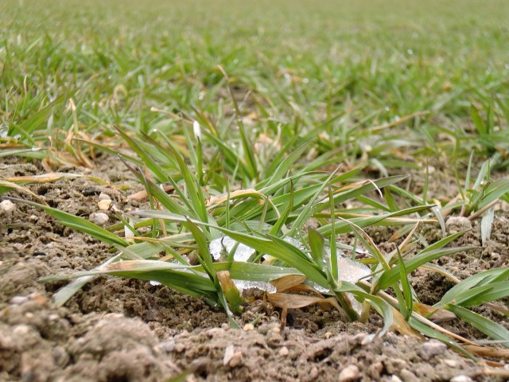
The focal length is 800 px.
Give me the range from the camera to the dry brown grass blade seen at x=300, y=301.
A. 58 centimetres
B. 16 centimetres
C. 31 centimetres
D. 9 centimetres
C.
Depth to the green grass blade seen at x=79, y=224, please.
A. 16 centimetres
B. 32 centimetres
B.
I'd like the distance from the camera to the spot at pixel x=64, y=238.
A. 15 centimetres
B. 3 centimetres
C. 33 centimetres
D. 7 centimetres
C.
